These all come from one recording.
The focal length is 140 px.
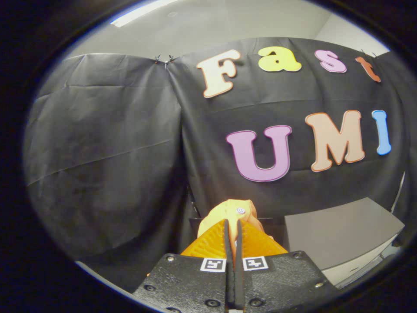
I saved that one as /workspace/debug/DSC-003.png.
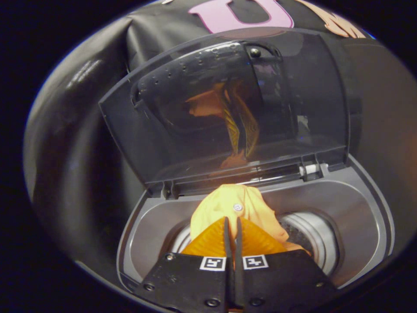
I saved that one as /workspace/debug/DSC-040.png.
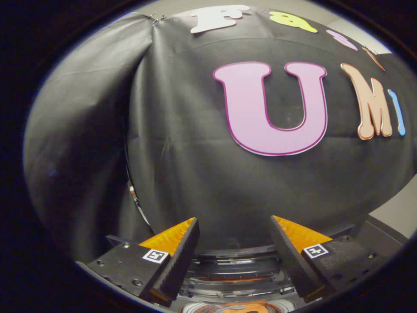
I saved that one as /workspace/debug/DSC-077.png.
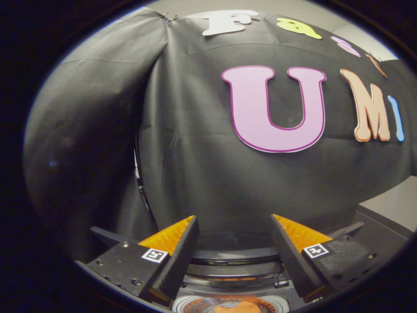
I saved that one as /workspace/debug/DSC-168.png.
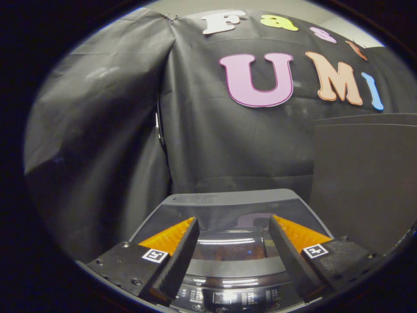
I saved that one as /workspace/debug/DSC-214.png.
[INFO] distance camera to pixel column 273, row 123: 38.7 centimetres
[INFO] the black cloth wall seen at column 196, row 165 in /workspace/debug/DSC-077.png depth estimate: 33.3 centimetres
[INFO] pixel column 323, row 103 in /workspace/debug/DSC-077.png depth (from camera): 24.0 centimetres
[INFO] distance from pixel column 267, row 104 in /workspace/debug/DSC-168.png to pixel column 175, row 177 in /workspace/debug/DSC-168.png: 31.8 centimetres
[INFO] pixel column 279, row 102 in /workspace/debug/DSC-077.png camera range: 27.4 centimetres
